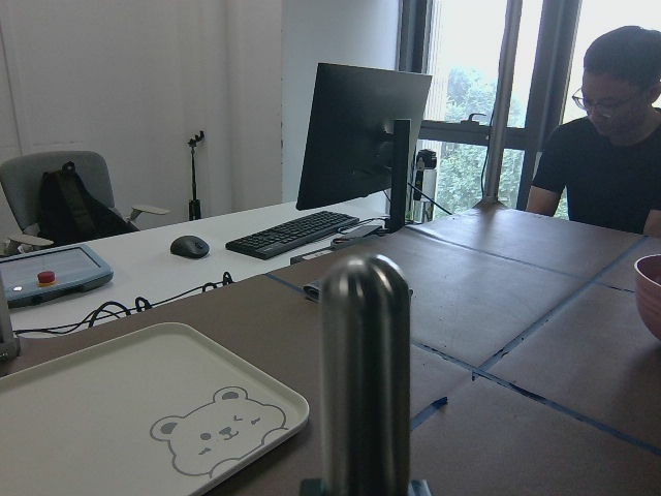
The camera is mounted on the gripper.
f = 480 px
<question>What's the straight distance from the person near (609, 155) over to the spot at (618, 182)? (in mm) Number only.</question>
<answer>82</answer>
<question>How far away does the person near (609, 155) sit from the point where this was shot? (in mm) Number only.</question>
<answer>1402</answer>
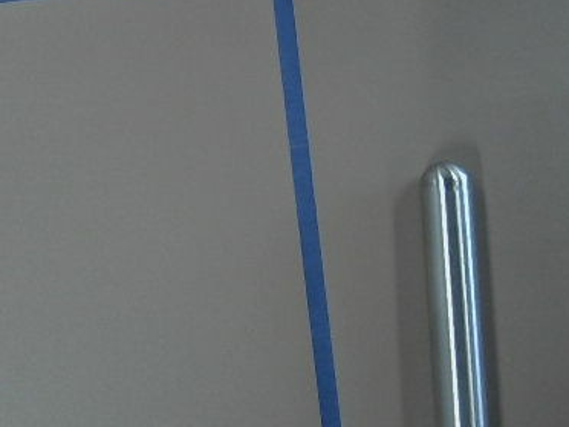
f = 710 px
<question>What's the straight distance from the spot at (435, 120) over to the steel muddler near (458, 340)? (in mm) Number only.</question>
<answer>110</answer>
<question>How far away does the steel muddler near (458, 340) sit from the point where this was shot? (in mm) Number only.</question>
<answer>362</answer>
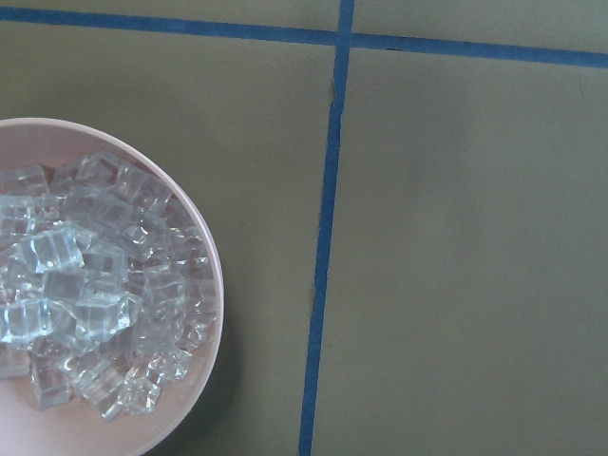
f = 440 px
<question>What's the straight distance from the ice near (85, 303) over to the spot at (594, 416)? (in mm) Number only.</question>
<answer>378</answer>
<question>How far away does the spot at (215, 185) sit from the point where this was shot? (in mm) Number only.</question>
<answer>328</answer>
